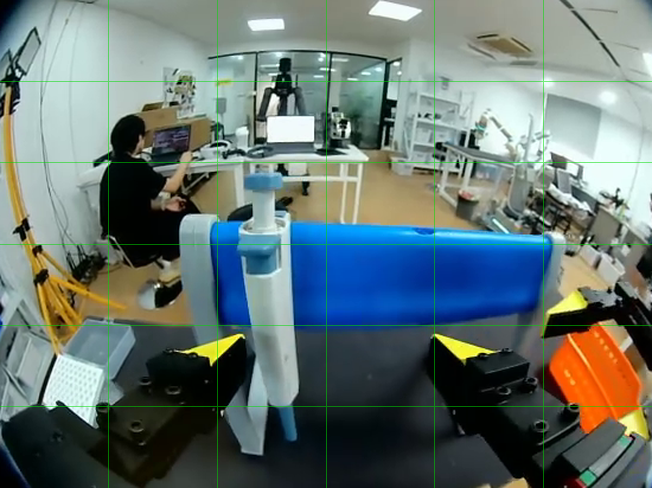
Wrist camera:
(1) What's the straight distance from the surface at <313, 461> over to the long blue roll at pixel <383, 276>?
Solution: About 25.5 centimetres, straight-line.
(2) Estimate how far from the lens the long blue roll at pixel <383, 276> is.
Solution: Its depth is about 15.2 centimetres.
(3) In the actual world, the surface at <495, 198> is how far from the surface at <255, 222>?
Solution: 368.6 centimetres or so.
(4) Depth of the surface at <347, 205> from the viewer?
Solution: Somewhere near 275.4 centimetres.
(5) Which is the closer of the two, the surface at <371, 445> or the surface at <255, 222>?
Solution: It looks like the surface at <255, 222> is nearer.
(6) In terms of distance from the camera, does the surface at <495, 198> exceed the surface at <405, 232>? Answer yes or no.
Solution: yes
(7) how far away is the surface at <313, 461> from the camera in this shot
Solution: Estimated at 21.8 centimetres.
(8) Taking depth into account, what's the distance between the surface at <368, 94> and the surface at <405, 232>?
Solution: It's about 587.9 centimetres.
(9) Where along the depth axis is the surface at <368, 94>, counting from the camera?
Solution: The surface at <368, 94> sits about 488.2 centimetres away.
